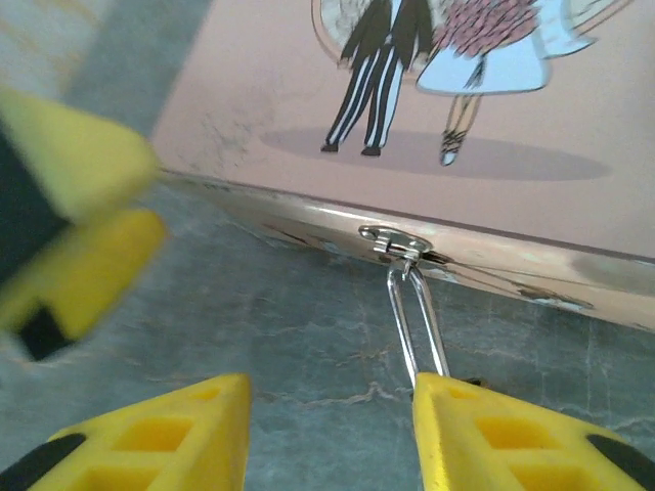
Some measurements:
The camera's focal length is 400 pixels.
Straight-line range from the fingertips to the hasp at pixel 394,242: two inches.
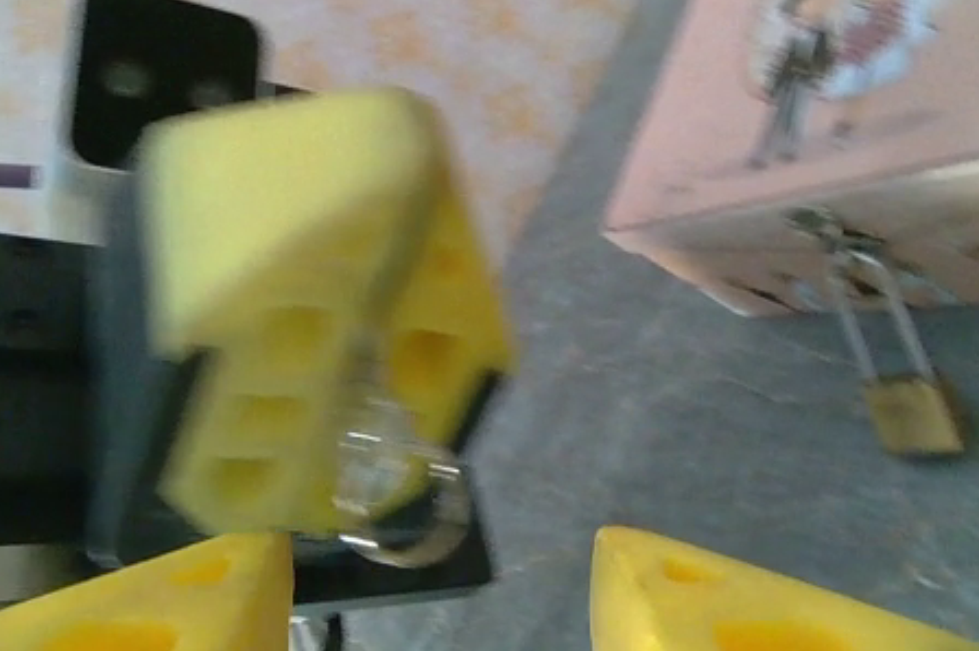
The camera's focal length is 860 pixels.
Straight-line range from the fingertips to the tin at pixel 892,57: ten inches.
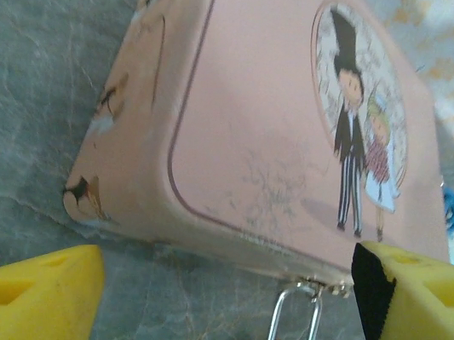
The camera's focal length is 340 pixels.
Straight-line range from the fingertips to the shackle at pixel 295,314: seven inches.
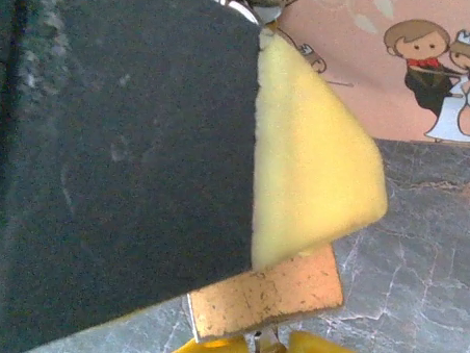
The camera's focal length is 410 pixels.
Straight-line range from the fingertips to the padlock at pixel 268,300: one inch.
